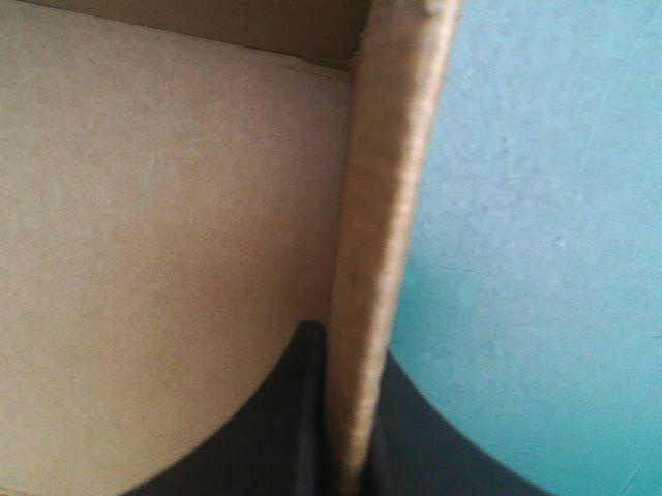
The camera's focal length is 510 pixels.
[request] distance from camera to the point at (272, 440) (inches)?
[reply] 2.8 in
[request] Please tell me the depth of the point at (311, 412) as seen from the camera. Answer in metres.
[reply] 0.082 m
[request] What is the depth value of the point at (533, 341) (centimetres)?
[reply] 17.1 cm
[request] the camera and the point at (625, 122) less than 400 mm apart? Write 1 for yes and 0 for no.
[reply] 1
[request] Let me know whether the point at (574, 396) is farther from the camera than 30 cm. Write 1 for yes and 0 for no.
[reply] 0
